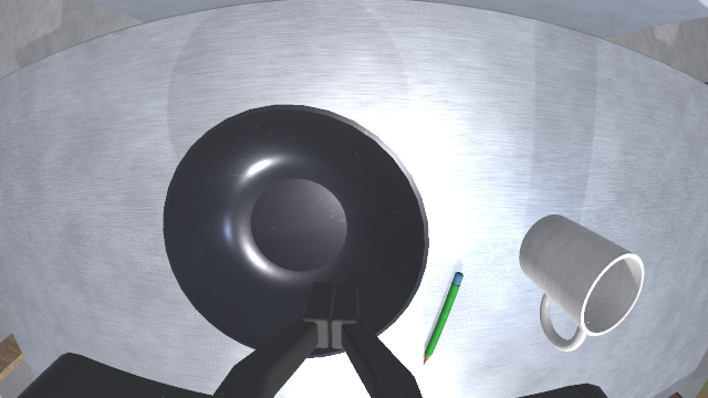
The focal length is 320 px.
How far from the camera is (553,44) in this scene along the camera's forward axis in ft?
0.70

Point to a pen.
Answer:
(444, 315)

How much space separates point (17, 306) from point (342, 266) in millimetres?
519

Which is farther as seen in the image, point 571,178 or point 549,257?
point 571,178

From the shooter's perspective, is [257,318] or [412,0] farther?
[257,318]

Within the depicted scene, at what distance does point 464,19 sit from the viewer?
0.691 ft

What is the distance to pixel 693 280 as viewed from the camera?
0.28 metres

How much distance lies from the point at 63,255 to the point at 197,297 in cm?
21.5

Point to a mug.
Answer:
(575, 272)

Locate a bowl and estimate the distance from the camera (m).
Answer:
(292, 221), 0.242 m

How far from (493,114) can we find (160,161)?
273 millimetres

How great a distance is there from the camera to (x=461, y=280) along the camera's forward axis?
255 millimetres

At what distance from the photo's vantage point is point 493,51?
21.7 cm

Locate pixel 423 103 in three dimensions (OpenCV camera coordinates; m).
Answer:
(0.051, -0.071, 0.227)

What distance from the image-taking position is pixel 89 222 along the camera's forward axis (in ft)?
0.80

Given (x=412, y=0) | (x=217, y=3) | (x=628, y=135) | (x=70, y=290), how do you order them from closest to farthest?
(x=412, y=0), (x=628, y=135), (x=70, y=290), (x=217, y=3)

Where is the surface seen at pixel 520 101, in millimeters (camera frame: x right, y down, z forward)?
(134, -79, 226)

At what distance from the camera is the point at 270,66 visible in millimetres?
218

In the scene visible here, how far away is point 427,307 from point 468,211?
0.305 feet

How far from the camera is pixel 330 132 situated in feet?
0.65
